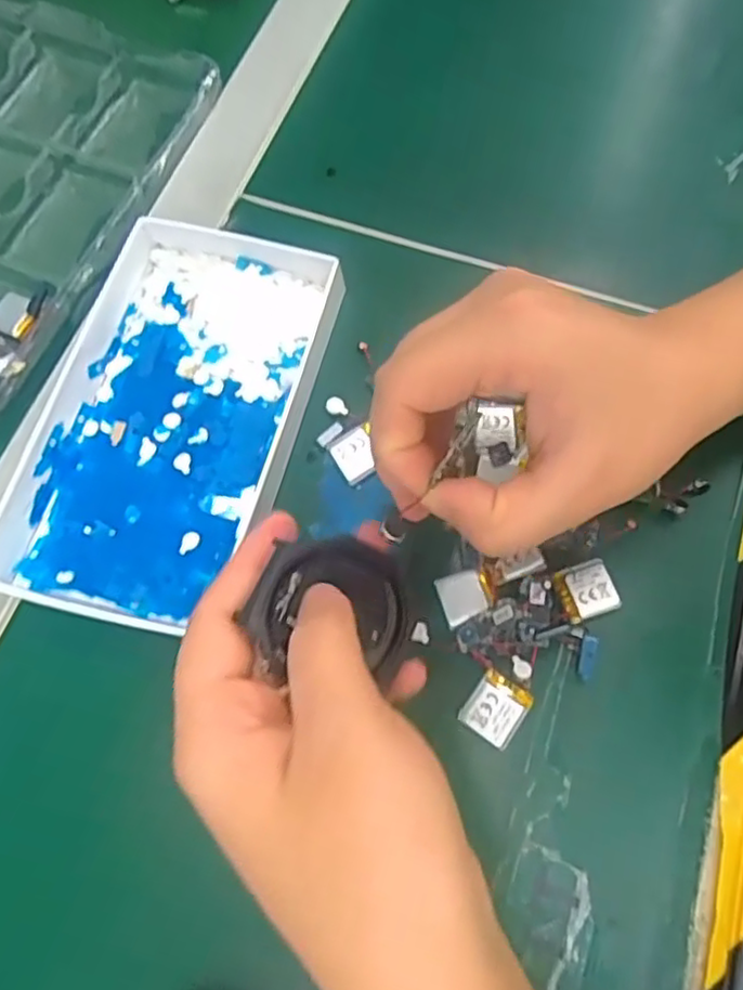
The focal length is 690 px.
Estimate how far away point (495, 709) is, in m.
0.267
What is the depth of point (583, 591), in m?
0.282
